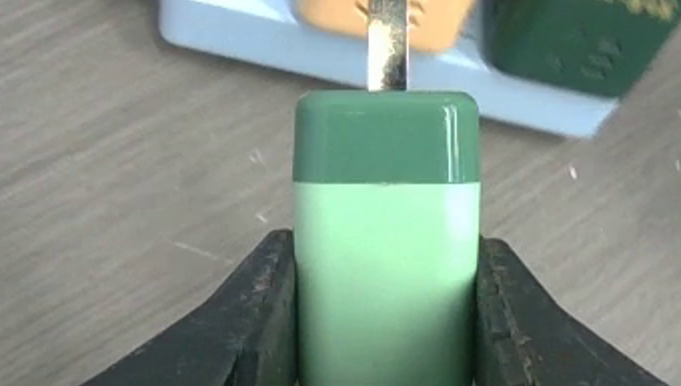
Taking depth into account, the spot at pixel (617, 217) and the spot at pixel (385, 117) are 0.252 m apart.
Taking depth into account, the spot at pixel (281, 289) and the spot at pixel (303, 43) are 0.200 m apart.
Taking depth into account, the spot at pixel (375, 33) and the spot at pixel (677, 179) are 0.264 m apart.
